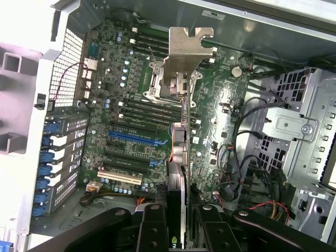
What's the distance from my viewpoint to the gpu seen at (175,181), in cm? 13.8 cm
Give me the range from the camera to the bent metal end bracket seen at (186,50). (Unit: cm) 11.4 cm
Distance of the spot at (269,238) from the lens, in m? 0.087 m
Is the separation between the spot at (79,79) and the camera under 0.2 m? no
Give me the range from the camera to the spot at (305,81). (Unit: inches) 13.0 in
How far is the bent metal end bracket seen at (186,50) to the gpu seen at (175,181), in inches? 3.2 in
